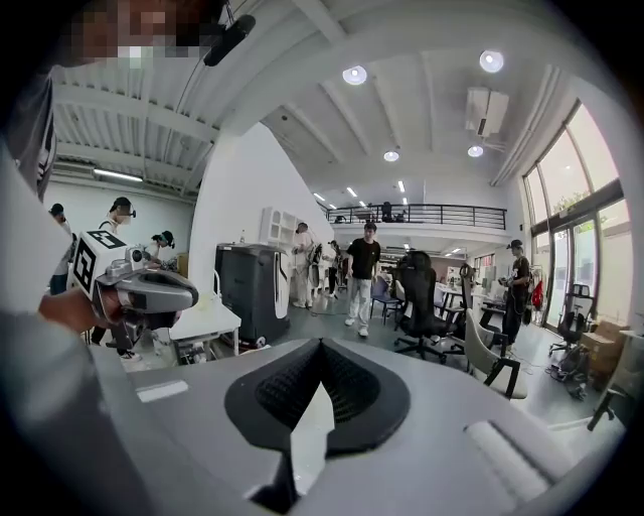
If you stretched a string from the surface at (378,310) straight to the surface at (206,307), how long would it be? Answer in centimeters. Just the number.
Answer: 320.4
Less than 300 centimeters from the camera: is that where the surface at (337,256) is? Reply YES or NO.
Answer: NO
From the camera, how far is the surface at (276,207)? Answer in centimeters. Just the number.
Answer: 295.3
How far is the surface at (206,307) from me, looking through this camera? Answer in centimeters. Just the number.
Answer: 111.1
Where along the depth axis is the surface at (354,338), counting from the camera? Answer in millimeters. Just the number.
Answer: 1935
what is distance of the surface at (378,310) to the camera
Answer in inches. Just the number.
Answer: 127.4
